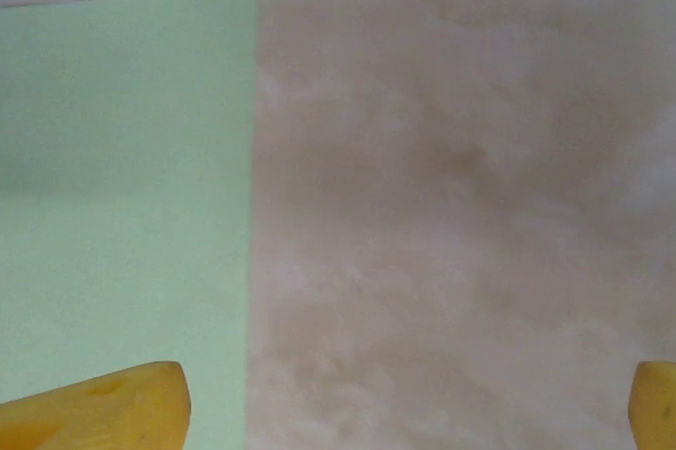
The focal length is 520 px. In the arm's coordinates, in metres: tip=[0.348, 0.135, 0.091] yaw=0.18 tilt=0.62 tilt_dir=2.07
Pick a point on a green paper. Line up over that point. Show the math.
Green paper: at (119, 99)
Going straight down, the gripper lands at: (461, 330)
Gap right in the image ≈ -0.133 m
Gap up in the image ≈ 0.086 m
Image right, in the arm's axes = (cos(yaw), sin(yaw)) = (cos(0.18), sin(0.18)) = (0.984, 0.179)
Image up, in the arm's axes = (-sin(yaw), cos(yaw)) = (-0.179, 0.984)
Move = gap right × image right + gap up × image up = -0.133 × (0.984, 0.179) + 0.086 × (-0.179, 0.984) = (-0.146, 0.061) m
Target = tip + move = (0.348, 0.135) + (-0.146, 0.061) = (0.202, 0.196) m
Distance to move = √((-0.146)² + 0.061²) = 0.158 m
Lined up before the move (within 0.02 m)? 0.158 ≥ 0.02, so no
